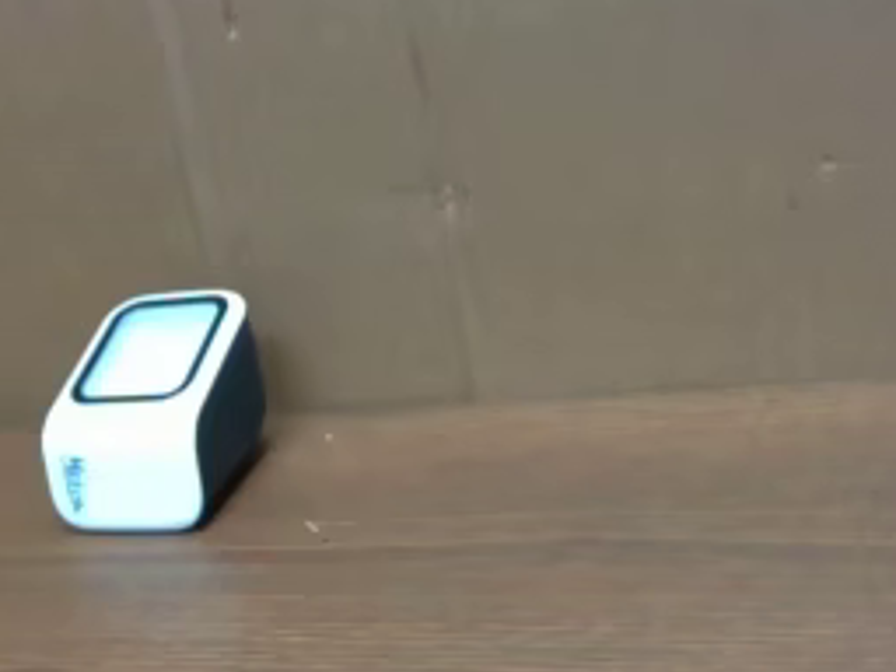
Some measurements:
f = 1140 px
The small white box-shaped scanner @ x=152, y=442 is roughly 0.11 m across.
